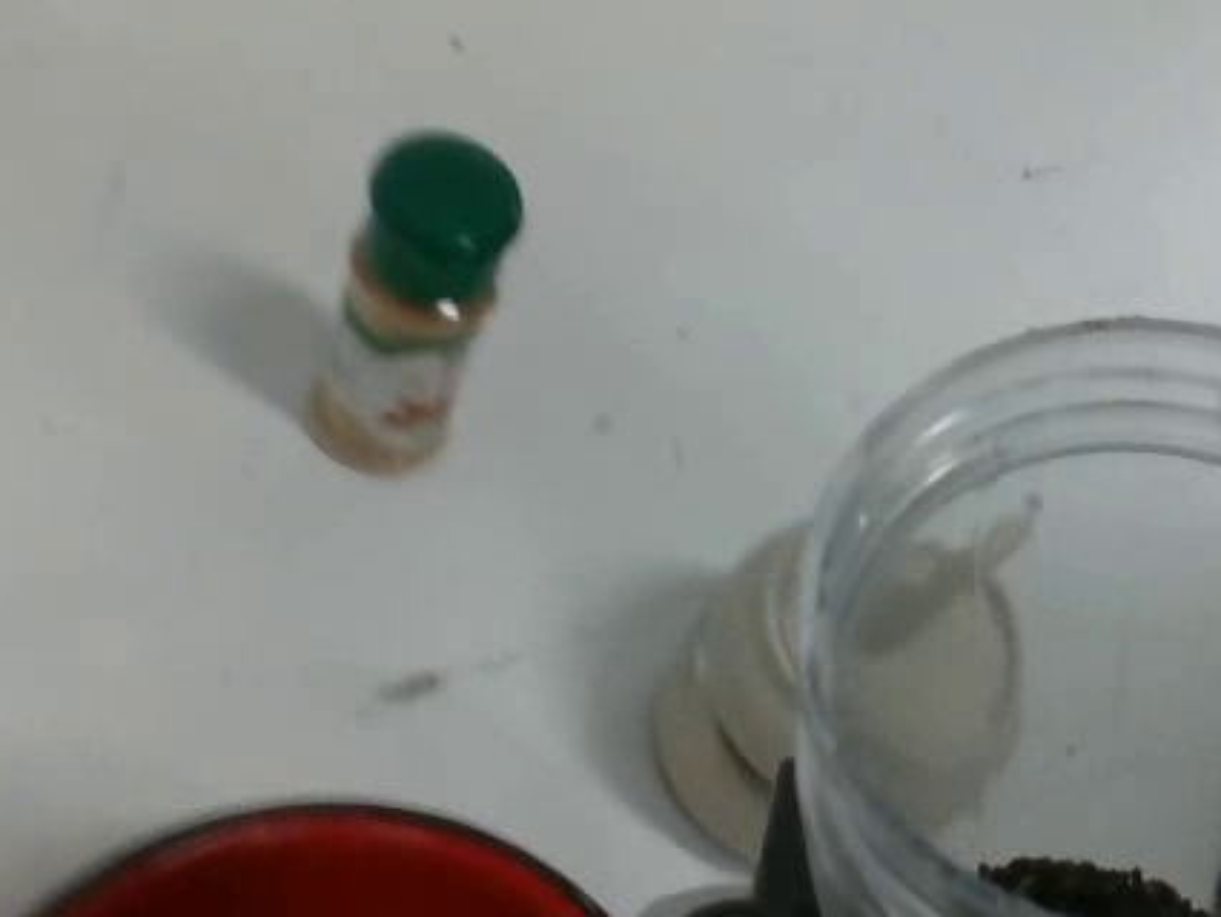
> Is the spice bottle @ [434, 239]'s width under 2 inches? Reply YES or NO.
YES
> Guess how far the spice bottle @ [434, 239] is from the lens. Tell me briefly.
Roughly 15.8 inches.
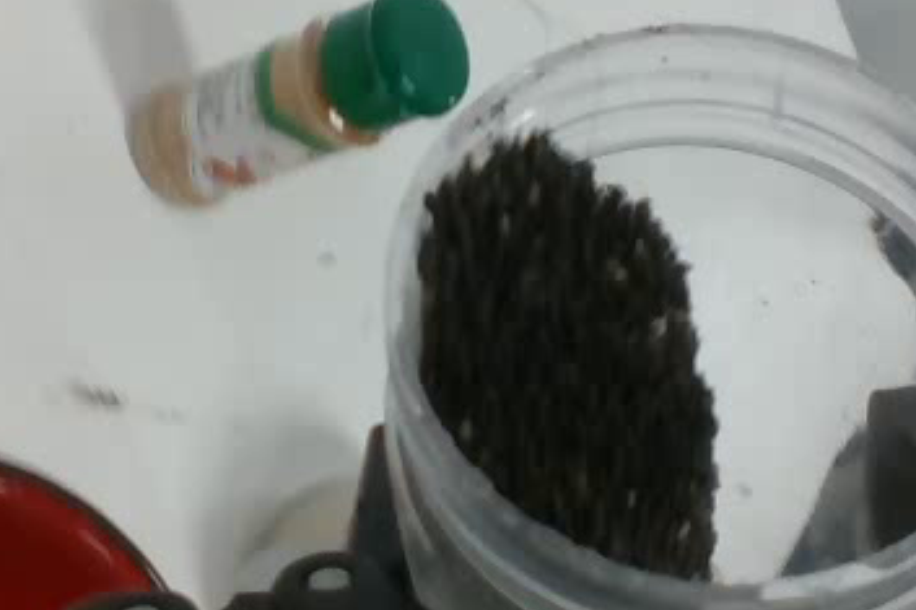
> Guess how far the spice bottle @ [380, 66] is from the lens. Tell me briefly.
Roughly 15.6 inches.
